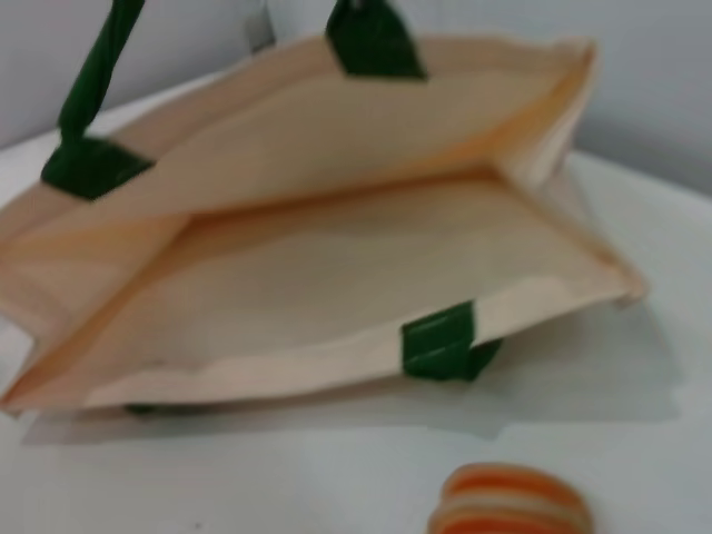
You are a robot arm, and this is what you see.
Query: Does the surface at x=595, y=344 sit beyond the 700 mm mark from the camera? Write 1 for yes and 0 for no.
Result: 0
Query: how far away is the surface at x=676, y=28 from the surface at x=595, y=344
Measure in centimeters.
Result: 22.7 cm
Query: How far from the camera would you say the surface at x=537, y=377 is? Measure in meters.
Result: 0.353 m
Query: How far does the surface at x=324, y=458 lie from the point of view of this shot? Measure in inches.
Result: 13.3 in
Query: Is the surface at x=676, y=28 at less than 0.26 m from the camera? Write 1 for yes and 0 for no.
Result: 0
